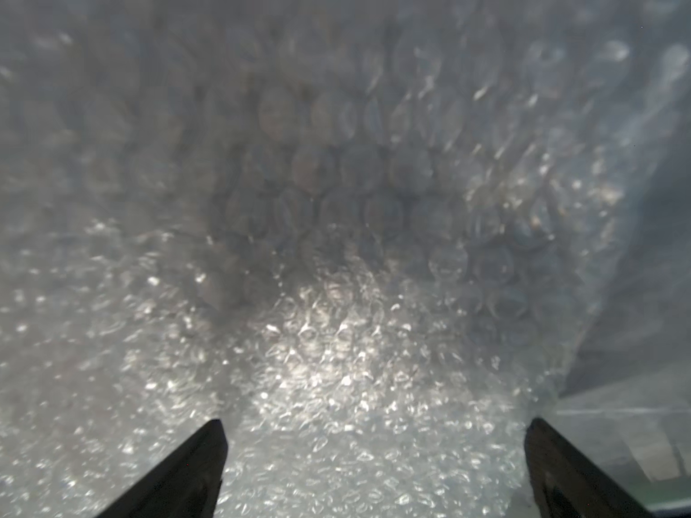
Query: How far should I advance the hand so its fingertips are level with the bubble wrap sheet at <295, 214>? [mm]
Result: 10 mm
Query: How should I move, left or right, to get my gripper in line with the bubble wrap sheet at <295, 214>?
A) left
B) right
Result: A)
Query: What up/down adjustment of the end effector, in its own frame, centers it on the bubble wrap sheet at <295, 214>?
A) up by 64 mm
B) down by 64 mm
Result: A)
